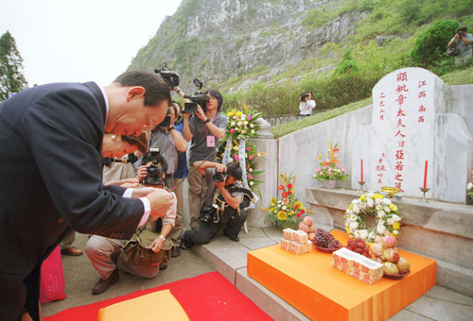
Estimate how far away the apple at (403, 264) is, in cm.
218.9
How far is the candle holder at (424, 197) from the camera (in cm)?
301.4
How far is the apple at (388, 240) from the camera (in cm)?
243.2
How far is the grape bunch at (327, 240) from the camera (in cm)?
280.1
